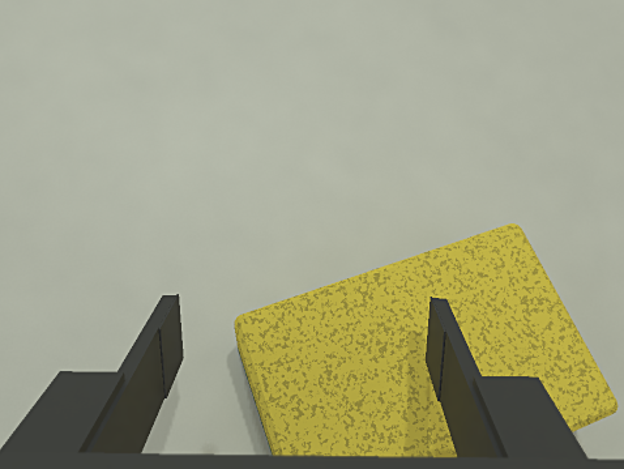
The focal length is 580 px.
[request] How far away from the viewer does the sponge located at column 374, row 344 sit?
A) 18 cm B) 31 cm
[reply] A
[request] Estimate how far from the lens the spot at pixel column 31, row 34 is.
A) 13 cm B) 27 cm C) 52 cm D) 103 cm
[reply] B
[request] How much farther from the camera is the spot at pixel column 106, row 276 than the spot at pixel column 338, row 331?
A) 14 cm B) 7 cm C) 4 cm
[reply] C
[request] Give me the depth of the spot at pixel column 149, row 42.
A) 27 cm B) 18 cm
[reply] A
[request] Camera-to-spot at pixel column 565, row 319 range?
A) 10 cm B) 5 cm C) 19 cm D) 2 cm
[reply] C
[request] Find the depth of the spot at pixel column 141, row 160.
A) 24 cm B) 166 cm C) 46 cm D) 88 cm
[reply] A
